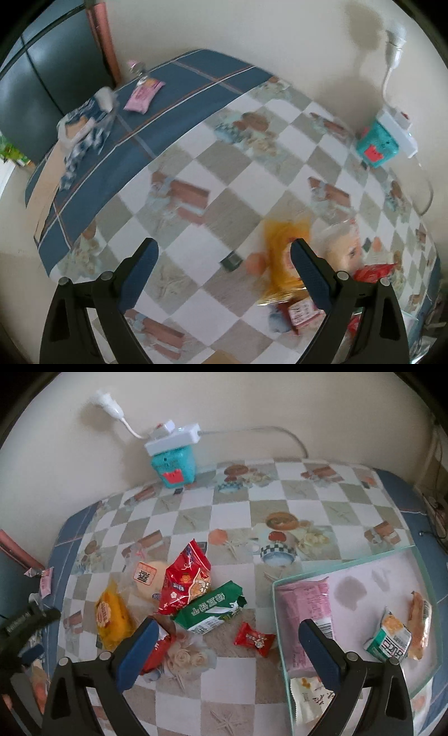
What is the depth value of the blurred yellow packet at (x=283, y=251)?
6.8 in from the camera.
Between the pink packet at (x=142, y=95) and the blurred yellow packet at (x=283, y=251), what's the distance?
My estimate is 14.1 in.
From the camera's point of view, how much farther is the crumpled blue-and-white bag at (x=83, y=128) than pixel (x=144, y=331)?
Depth difference is 3.1 in.
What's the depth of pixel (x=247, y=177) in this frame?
The camera is 9.8 in from pixel (x=247, y=177).
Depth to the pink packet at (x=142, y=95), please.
Maybe 10.8 in.
